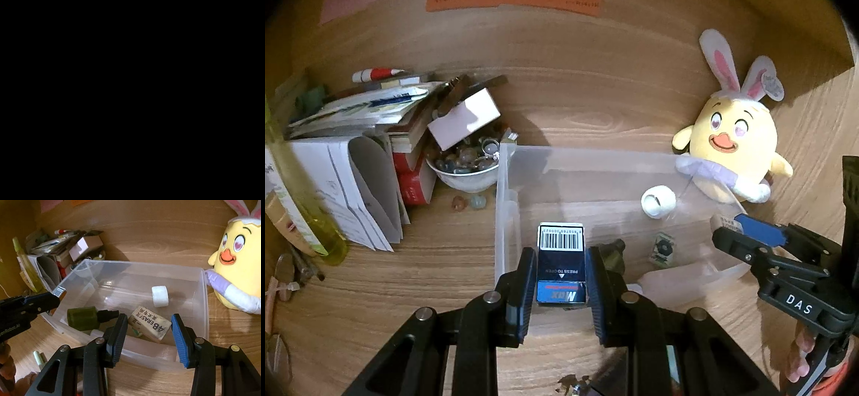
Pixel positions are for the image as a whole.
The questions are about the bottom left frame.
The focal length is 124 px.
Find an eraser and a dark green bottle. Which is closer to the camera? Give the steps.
Eraser: pixel (149, 324), depth ~ 11.3 cm
Dark green bottle: pixel (86, 318), depth ~ 17.7 cm
Depths: 11.3 < 17.7
Answer: eraser
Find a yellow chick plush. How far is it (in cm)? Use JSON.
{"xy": [250, 265], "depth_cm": 13.3}
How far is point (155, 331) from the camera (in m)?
0.109
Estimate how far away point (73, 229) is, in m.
0.316
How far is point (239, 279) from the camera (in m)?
0.149
